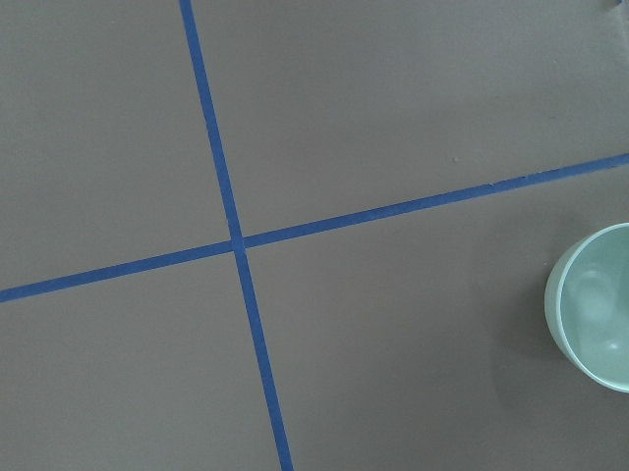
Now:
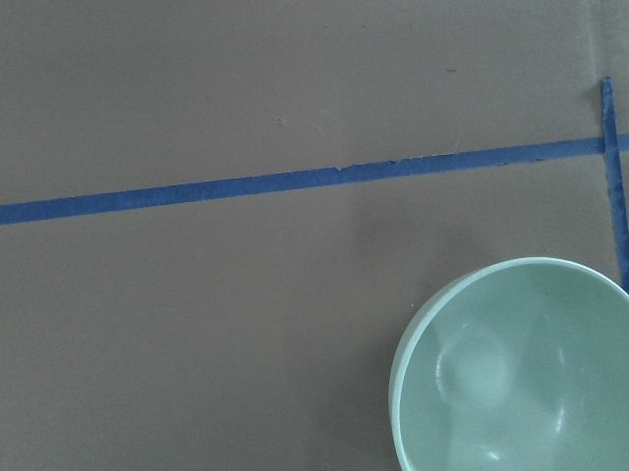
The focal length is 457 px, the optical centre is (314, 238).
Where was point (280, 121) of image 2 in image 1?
[453, 159]
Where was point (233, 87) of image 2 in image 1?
[424, 143]
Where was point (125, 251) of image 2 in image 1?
[372, 245]
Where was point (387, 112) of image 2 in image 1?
[517, 147]
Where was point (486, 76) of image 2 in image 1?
[574, 118]
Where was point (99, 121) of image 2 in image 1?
[351, 170]
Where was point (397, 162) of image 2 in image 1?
[526, 177]
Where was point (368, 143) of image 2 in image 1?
[507, 167]
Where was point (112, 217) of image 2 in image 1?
[363, 225]
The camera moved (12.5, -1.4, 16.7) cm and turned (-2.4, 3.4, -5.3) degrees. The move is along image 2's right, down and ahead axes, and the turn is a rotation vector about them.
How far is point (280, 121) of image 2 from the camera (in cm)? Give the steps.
In image 1: (453, 159)
Lens distortion: small
Corrected for the turn = (453, 159) rotated by (2.4, -3.4, 5.3) degrees = (432, 152)
Shift in x = 432 − 280 = 152 px
Pixels from centre = 432 − 314 = 118 px
Depth = (focal length × move right − pixels from centre × move ahead) ÷ shift = (457 × 12.5 − 118 × 16.7) ÷ 152 = (5712.5 − 1970.6) ÷ 152 = 3741.9 ÷ 152 = 24.6 cm
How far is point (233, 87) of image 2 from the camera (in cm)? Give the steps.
In image 1: (424, 143)
Lens distortion: small
Corrected for the turn = (424, 143) rotated by (2.4, -3.4, 5.3) degrees = (406, 134)
Shift in x = 406 − 233 = 173 px
Pixels from centre = 406 − 314 = 92 px
Depth = (focal length × move right − pixels from centre × move ahead) ÷ shift = (457 × 12.5 − 92 × 16.7) ÷ 173 = (5712.5 − 1536.4) ÷ 173 = 4176.1 ÷ 173 = 24.1 cm
